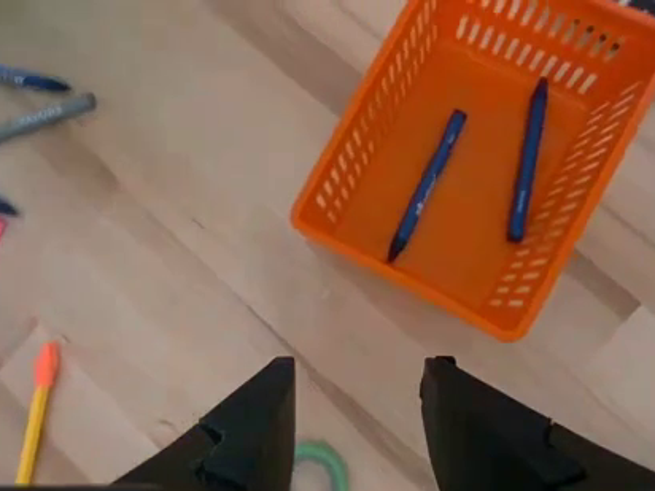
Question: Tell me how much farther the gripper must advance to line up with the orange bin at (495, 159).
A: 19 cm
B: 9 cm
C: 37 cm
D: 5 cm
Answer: A

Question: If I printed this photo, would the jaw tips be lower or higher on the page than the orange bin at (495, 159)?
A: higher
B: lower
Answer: B

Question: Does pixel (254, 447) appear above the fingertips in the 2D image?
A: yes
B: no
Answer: B

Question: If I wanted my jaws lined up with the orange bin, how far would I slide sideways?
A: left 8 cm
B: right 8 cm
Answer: B

